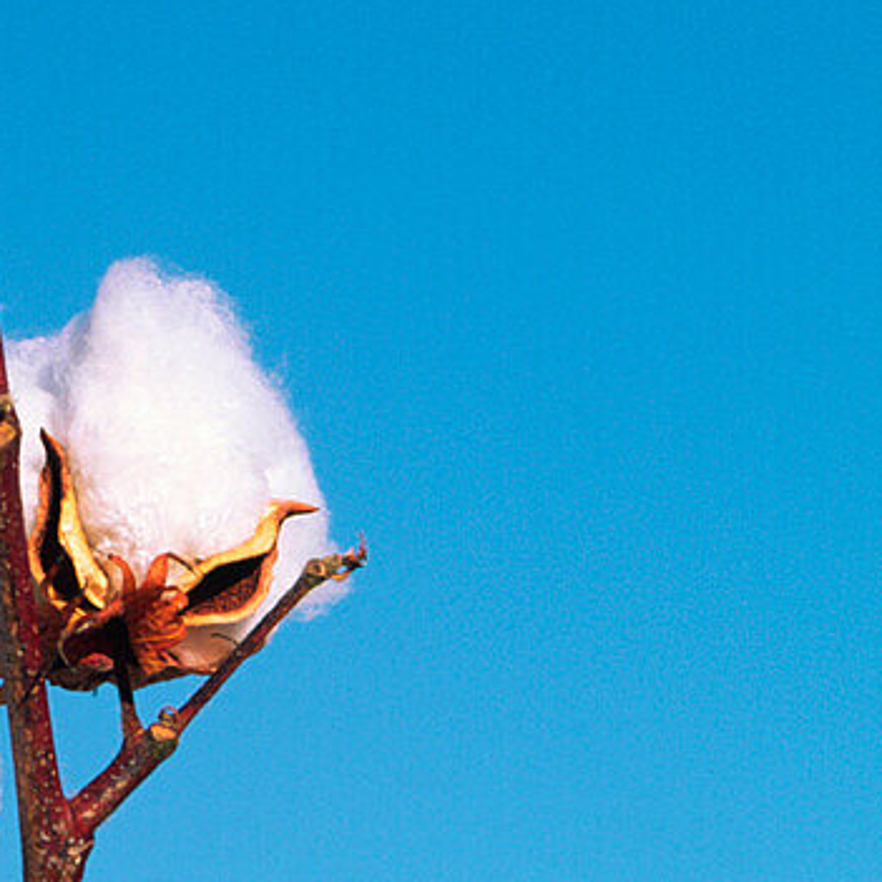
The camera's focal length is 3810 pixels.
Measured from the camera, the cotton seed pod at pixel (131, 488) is 72.9 cm away.
